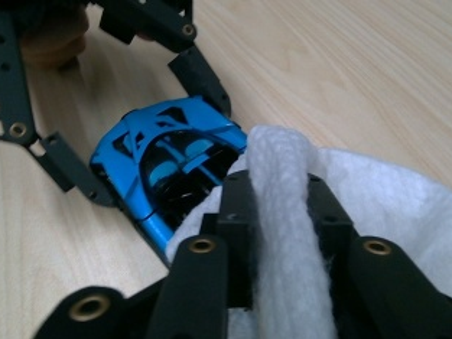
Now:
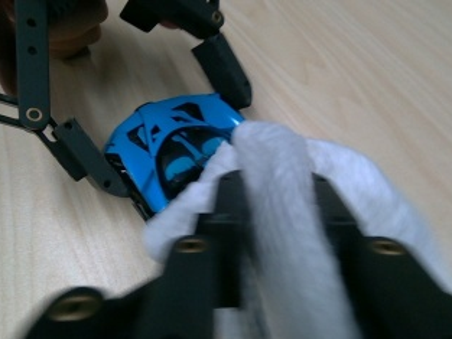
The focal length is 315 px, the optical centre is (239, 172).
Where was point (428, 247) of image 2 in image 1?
[408, 223]
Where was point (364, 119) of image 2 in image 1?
[347, 100]
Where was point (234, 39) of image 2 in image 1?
[216, 33]
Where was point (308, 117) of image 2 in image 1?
[289, 103]
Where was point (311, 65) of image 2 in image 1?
[293, 52]
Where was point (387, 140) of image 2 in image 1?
[371, 120]
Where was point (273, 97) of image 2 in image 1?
[254, 86]
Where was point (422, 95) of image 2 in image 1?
[408, 73]
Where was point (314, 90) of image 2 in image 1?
[295, 76]
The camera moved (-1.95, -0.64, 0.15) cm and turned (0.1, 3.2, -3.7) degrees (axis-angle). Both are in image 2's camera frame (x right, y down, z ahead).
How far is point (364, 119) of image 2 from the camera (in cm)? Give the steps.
Same point in image 1: (347, 100)
Lens distortion: small
With the camera's turn undone = (347, 100) rotated by (-0.1, -3.2, 3.7) degrees = (332, 108)
Parallax in x = 332 − 364 = -32 px
Pixels from centre = 332 − 239 = 93 px
Depth = (focal length × move right − pixels from centre × move ahead) ÷ parallax = (315 × (-1.95) − 93 × 0.15) ÷ (-32) = (-614.25 − 13.95) ÷ (-32) = -628.2 ÷ (-32) = 19.6 cm
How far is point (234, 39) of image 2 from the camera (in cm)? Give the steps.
Same point in image 1: (216, 33)
Lens distortion: small
With the camera's turn undone = (216, 33) rotated by (-0.1, -3.2, 3.7) degrees = (207, 31)
Parallax in x = 207 − 234 = -27 px
Pixels from centre = 207 − 239 = -32 px
Depth = (focal length × move right − pixels from centre × move ahead) ÷ parallax = (315 × (-1.95) − (-32) × 0.15) ÷ (-27) = (-614.25 − (-4.8)) ÷ (-27) = -609.45 ÷ (-27) = 22.6 cm
